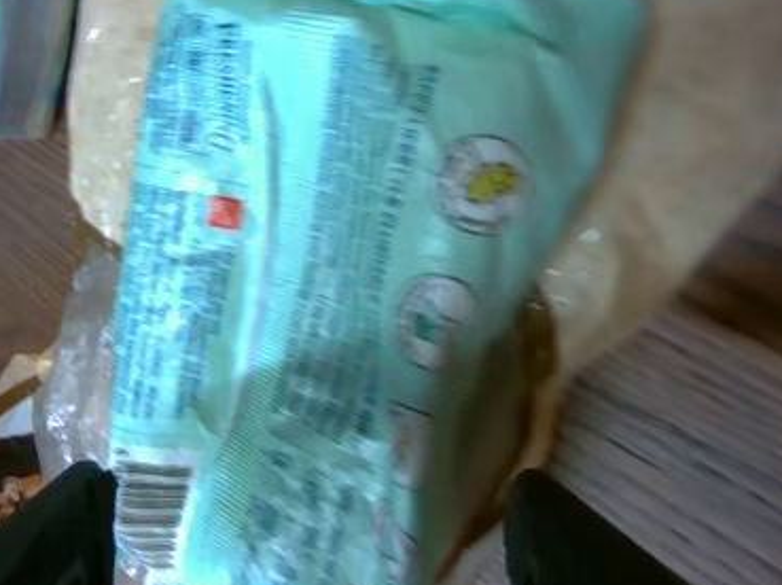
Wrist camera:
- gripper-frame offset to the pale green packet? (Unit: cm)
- right 0.7 centimetres, up 4.8 centimetres, forward 2.7 centimetres
